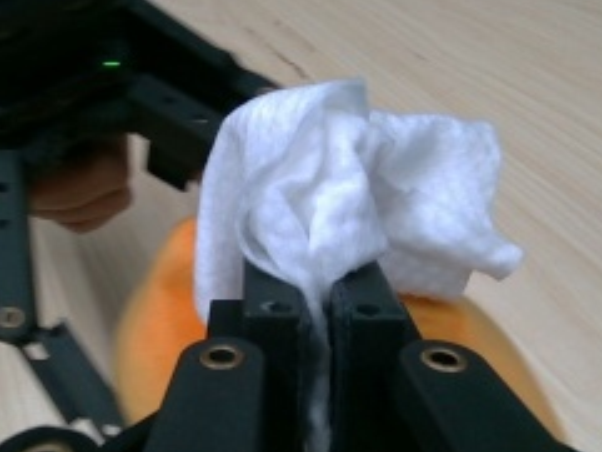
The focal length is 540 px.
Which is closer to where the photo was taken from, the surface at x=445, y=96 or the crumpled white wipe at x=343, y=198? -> the crumpled white wipe at x=343, y=198
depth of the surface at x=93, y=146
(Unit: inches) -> 7.0 in
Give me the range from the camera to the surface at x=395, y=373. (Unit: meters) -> 0.070 m
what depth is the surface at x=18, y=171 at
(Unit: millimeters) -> 135 mm
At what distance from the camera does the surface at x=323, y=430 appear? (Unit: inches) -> 3.2 in
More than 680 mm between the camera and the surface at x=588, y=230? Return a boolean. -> false
